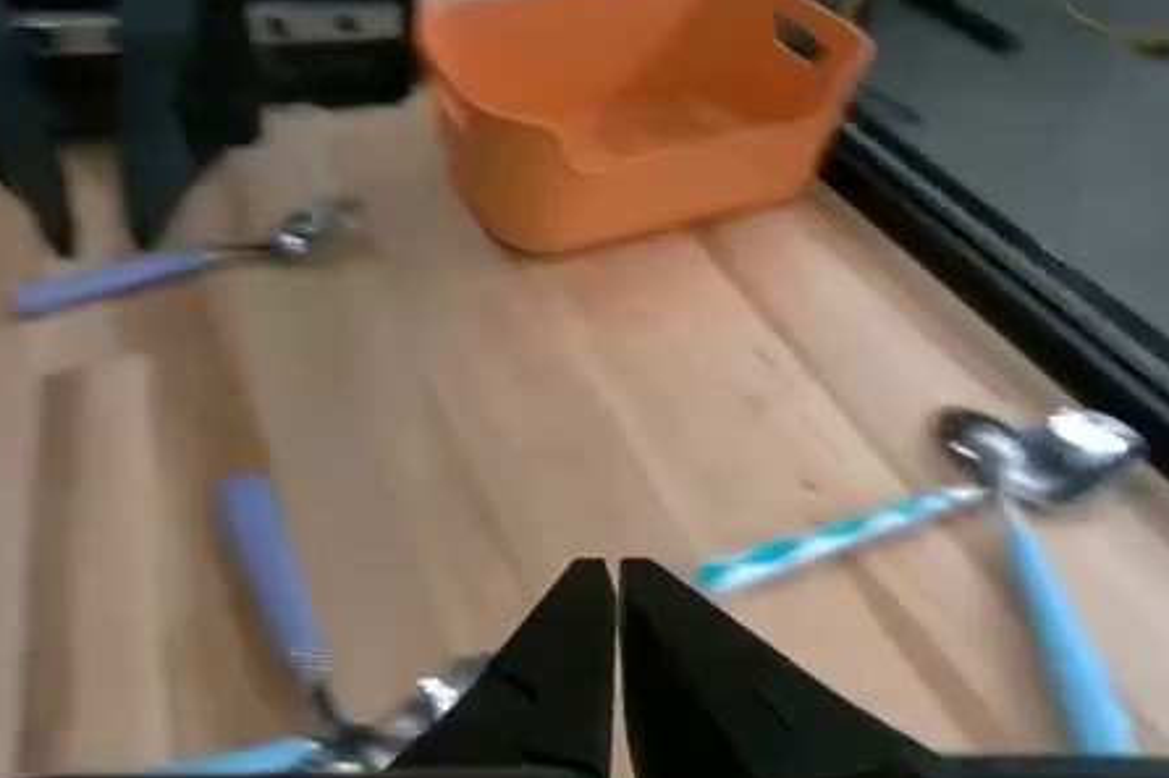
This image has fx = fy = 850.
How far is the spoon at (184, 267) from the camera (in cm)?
40.0
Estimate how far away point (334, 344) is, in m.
0.373
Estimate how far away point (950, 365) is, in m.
0.366
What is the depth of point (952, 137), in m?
2.302
